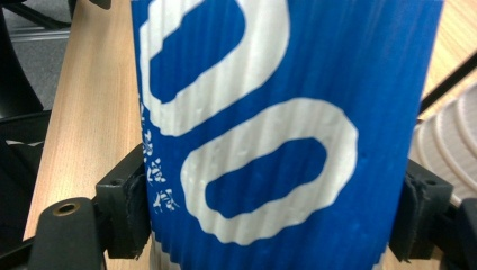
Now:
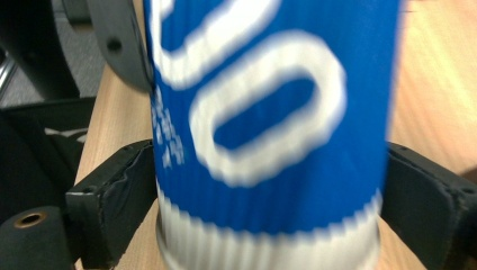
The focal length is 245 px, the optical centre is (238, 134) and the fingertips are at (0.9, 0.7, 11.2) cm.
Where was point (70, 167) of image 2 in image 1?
[31, 170]
